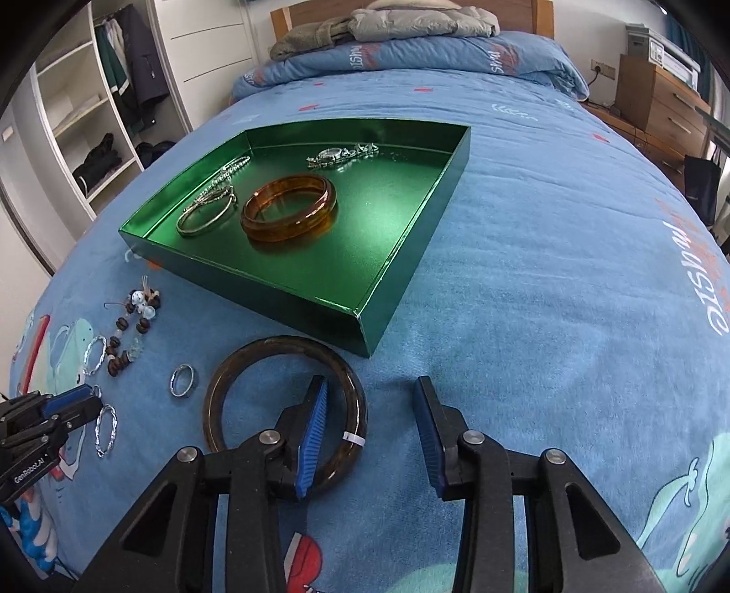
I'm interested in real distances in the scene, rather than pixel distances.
(1) Determine the distance from the spot at (364, 200) to the spot at (275, 430).
Solution: 174 mm
(2) Figure out whether the spot at (498, 379) or the spot at (374, 203) is nearer the camera.
Solution: the spot at (498, 379)
(3) Does the spot at (268, 176) sit beyond the 500 mm mark from the camera?
Solution: no
(4) Estimate the true distance between the spot at (374, 203) and the spot at (268, 176).
Solution: 136 mm
(5) Quick one: depth of the spot at (591, 406)?
Solution: 95 mm
(6) Need the camera-distance difference: the spot at (479, 267) minus the spot at (275, 430).
Solution: 70 mm
